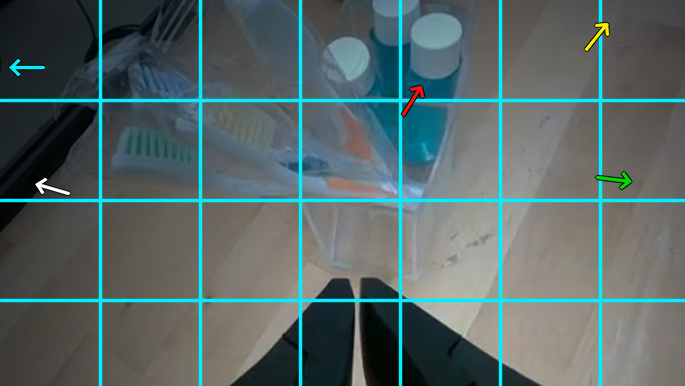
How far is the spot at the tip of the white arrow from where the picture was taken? 32.5cm
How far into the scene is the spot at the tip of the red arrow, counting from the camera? 23.5cm
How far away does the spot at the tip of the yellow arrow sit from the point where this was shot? 33.0cm
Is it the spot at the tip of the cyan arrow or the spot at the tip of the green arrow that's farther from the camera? the spot at the tip of the cyan arrow
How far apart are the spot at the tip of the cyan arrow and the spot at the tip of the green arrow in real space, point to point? 212.1cm
